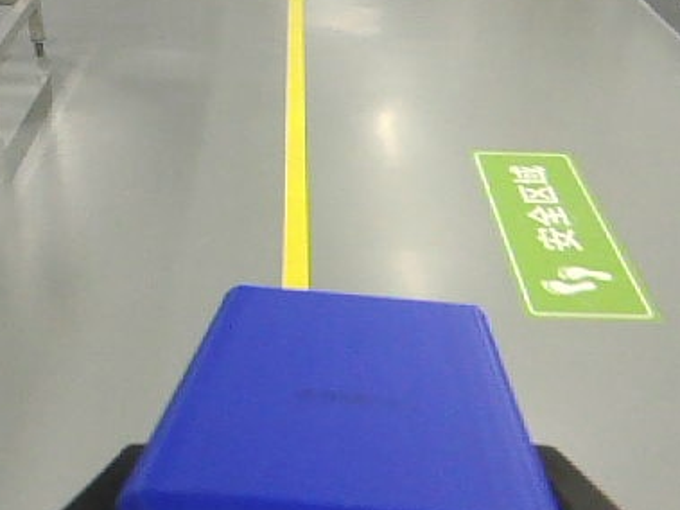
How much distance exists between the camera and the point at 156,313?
176.8 centimetres

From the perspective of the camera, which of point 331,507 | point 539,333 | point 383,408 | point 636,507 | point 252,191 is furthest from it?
point 252,191

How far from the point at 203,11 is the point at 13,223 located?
1578mm

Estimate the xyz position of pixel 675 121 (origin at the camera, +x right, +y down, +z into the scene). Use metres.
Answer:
(1.022, -0.407, 2.740)

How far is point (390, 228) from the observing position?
210.2 cm

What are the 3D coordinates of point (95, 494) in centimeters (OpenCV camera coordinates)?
(-2.8, 2.7, 10.1)

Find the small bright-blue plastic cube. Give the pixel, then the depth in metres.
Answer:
(336, 482), 0.094 metres

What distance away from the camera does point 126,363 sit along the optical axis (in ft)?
5.368

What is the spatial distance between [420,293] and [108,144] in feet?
3.306

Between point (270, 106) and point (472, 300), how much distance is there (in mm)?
1074

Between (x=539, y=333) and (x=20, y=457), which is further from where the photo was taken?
(x=539, y=333)

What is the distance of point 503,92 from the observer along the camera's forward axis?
9.392ft

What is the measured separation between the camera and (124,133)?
244.4 cm

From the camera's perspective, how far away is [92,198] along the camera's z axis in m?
2.144

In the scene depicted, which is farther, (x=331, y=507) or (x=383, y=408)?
(x=383, y=408)

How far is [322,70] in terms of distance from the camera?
2.917 meters

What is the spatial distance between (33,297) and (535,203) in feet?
3.994

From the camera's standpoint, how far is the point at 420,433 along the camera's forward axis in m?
0.108
